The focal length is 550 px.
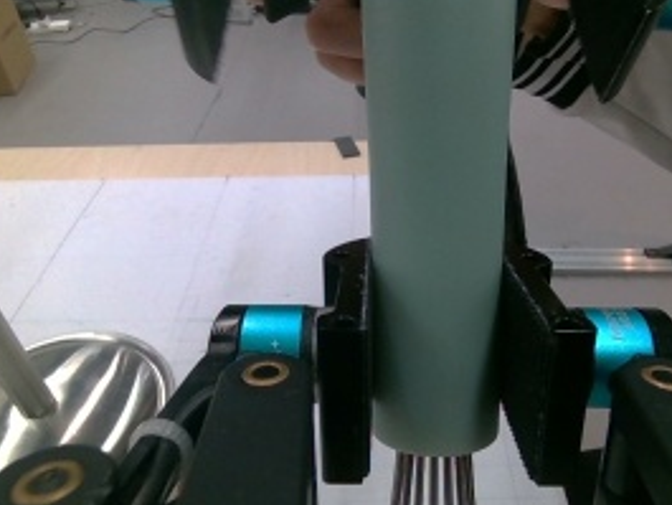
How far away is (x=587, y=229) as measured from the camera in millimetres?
1411

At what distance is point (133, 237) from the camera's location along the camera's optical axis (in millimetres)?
494

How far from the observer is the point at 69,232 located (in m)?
0.506

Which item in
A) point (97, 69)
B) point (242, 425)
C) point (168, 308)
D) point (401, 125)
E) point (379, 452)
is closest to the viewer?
point (242, 425)

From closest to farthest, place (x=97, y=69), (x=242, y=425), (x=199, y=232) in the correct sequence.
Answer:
1. (x=242, y=425)
2. (x=199, y=232)
3. (x=97, y=69)

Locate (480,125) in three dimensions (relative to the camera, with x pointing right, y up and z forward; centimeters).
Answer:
(2.3, 2.0, 8.6)

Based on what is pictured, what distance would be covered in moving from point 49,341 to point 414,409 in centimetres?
37.5

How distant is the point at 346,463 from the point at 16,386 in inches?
11.85

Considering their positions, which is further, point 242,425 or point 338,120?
point 338,120

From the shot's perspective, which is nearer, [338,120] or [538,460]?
[538,460]

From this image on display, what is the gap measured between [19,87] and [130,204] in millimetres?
2243

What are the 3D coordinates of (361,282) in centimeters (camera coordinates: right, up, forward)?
(0.4, -0.5, 9.2)

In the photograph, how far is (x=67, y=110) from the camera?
2188 millimetres

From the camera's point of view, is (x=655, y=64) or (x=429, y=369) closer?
(x=429, y=369)

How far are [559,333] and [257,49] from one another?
276.0 centimetres

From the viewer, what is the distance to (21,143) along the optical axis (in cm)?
199.8

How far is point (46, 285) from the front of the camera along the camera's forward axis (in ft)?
1.484

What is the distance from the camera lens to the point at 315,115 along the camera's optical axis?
2.063m

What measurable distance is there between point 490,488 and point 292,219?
28.8 cm

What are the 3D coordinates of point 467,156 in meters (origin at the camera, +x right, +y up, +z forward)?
(0.021, 0.015, 0.087)

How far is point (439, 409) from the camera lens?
95 millimetres

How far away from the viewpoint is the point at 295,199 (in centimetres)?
52.7

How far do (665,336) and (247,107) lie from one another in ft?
7.117
